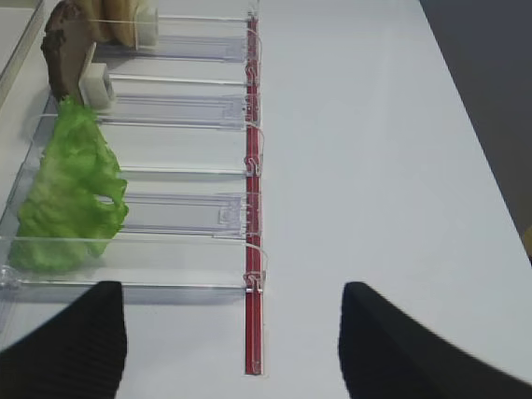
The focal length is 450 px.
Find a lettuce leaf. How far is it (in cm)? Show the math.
Location: (69, 191)
Edges: (34, 179), (126, 214)
Apparent size = sqrt((126 - 34)^2 + (214 - 179)^2) = 98 px
Physical size ≈ 6.4 cm
Distance from the camera = focal length * physical size / apparent size = 450 * 6.4 / 98 = 29.4 cm
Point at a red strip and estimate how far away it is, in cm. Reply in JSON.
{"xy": [254, 235], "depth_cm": 34.0}
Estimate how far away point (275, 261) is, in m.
0.327
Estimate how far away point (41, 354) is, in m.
0.080
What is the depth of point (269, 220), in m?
0.348
